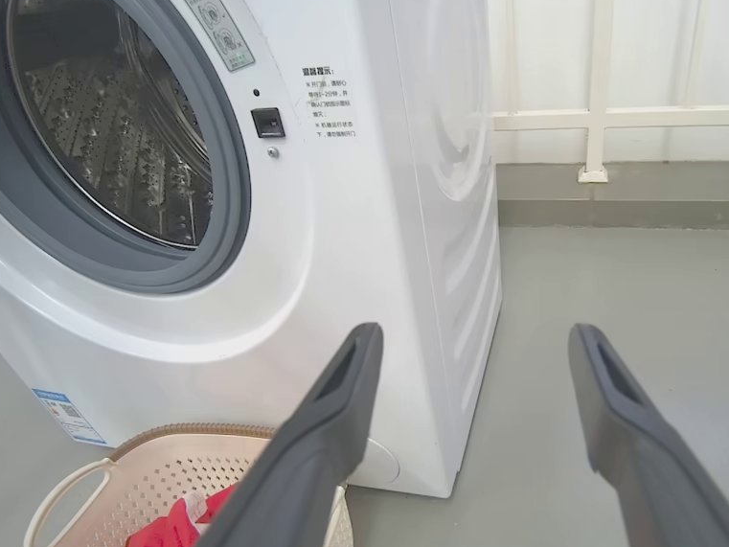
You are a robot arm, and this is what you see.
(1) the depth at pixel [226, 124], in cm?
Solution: It's roughly 37.0 cm from the lens.
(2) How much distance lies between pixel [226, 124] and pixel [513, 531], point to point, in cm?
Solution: Close to 48.4 cm.
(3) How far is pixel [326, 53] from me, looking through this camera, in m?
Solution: I'd say 0.294 m.
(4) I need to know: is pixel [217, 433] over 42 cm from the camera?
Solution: yes
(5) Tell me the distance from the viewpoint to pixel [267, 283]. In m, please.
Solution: That's 0.448 m.
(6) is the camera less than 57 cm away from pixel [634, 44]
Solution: no
